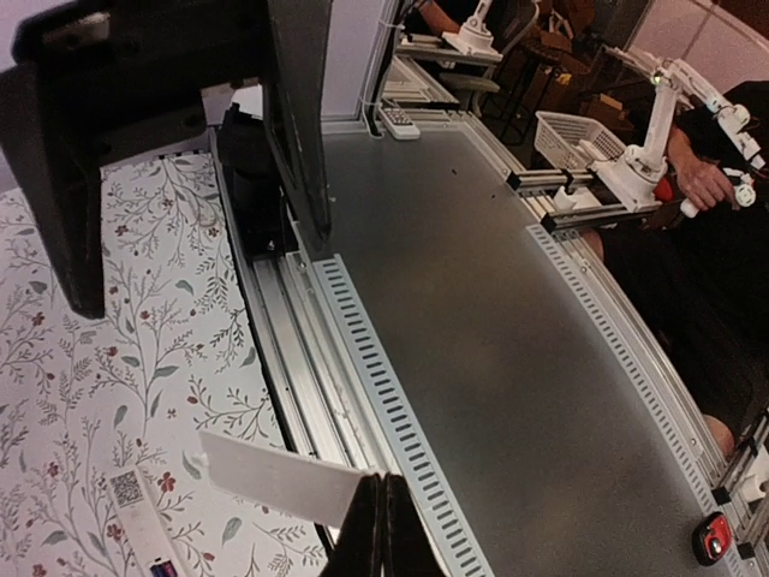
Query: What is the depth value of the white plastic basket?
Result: 113.9 cm
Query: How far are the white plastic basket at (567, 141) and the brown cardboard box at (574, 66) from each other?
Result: 221.3 cm
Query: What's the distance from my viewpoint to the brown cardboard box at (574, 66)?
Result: 269.0 cm
